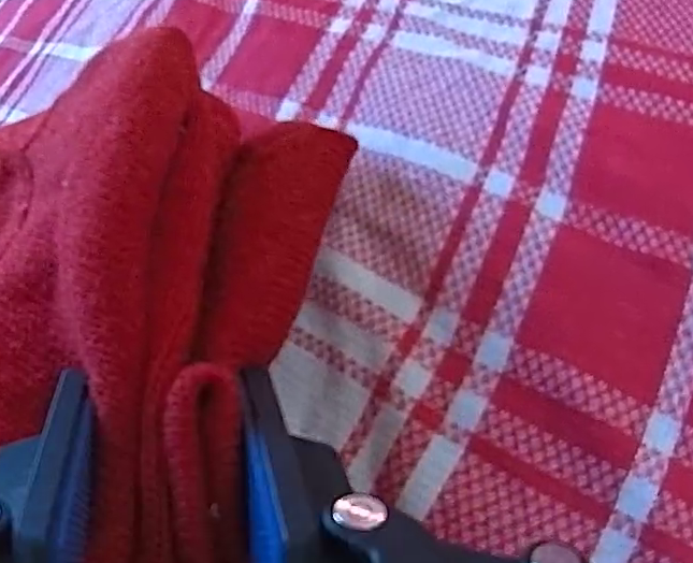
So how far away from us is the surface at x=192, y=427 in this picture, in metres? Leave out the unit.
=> 0.108
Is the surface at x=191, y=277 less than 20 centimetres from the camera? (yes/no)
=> yes
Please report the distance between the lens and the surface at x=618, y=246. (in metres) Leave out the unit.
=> 0.135
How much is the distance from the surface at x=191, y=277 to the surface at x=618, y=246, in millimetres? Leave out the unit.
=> 91
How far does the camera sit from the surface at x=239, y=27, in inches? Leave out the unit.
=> 8.2
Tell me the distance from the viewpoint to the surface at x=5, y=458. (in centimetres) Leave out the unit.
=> 8.6
